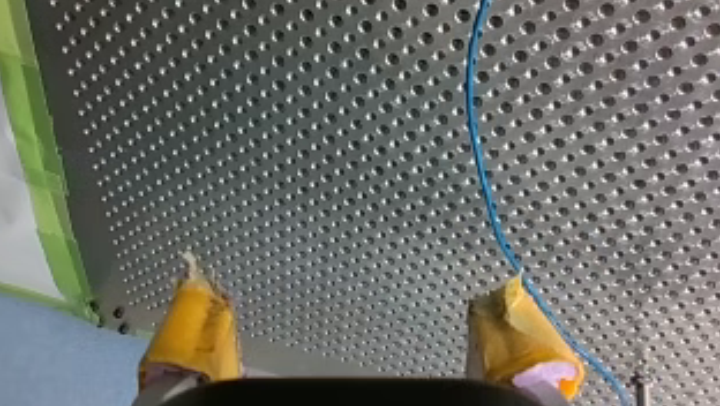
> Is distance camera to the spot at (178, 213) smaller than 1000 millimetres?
yes
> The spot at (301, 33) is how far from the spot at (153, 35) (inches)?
Around 4 inches.
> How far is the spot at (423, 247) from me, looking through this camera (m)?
Approximately 0.58 metres.
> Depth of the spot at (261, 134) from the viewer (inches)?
Around 21 inches.
